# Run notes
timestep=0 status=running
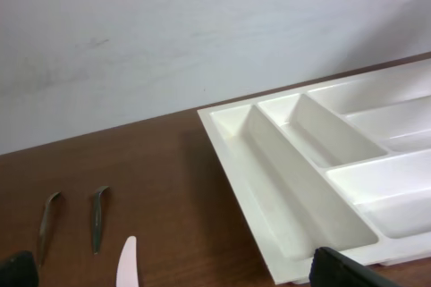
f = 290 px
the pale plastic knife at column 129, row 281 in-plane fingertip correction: 46 millimeters left and 161 millimeters down.
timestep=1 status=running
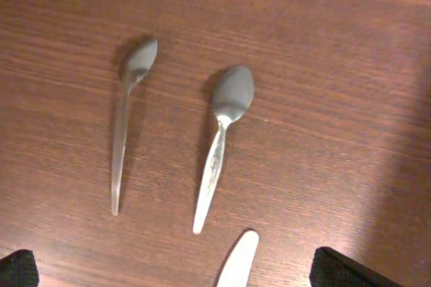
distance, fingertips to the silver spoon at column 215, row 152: 138 millimeters.
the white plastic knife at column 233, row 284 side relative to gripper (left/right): Right.
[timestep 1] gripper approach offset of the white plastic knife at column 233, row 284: 99 millimeters.
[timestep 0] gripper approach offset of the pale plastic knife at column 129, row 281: 134 millimeters.
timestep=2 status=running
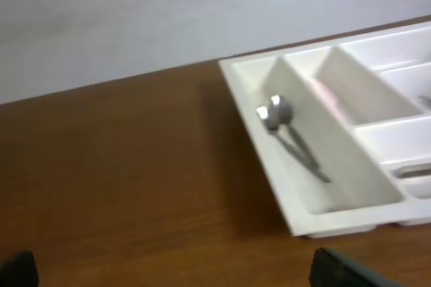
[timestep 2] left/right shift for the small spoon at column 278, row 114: 135 millimeters right.
